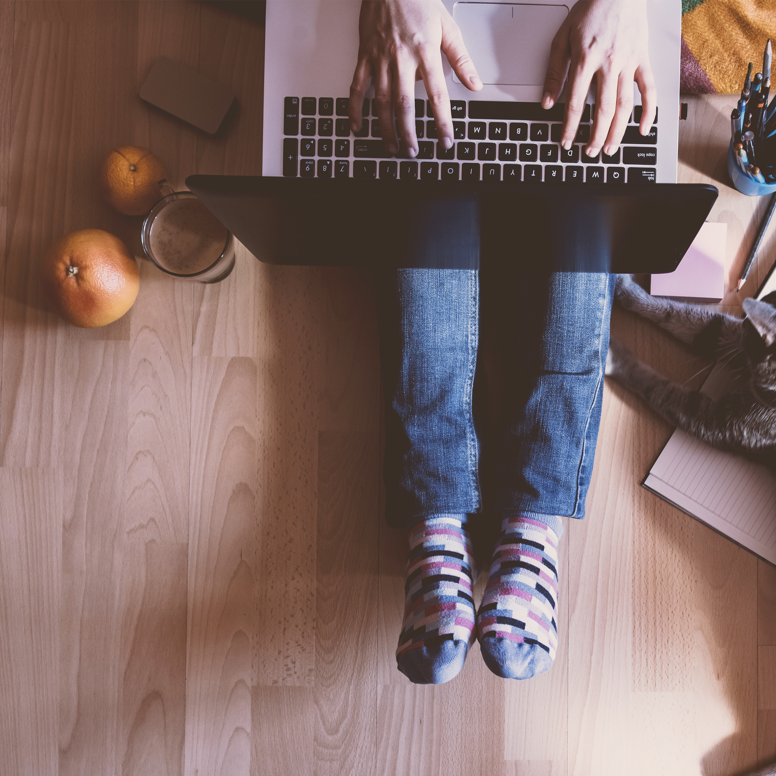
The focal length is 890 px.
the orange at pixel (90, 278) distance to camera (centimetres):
72.0
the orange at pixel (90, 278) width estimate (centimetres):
8.2
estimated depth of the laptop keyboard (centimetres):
62.8
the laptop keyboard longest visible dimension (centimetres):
26.3
